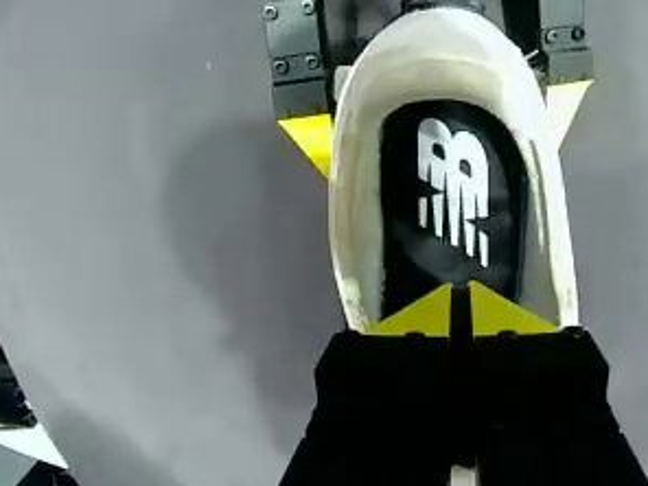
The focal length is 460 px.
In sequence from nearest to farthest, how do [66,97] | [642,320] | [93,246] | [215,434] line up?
[642,320], [66,97], [93,246], [215,434]

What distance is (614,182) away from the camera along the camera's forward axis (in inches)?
7.87

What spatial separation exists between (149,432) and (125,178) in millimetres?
182

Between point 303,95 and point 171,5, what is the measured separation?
0.372ft

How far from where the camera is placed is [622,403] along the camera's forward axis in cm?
23.8

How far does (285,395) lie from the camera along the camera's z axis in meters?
0.269

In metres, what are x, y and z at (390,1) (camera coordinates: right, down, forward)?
(0.028, -0.112, 0.195)

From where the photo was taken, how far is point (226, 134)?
229 mm

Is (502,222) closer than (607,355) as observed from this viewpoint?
Yes

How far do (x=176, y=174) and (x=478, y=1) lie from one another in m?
0.177

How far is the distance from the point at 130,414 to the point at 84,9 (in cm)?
26.3

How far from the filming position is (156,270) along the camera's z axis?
0.855 feet

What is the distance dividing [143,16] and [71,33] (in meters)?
0.057

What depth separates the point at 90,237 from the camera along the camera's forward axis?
0.871 feet

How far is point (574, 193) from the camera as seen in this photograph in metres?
0.205

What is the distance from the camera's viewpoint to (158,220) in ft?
0.822

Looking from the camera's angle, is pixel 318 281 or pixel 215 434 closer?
pixel 318 281

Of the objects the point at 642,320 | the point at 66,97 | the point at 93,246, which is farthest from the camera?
the point at 93,246

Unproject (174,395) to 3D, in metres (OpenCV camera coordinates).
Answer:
(-0.103, 0.104, 0.288)

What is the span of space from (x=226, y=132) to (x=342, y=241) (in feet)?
0.364

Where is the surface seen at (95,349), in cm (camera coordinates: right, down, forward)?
(-16.2, 8.2, 29.2)

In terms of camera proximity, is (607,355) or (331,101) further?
(607,355)

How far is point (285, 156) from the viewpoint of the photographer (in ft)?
0.741
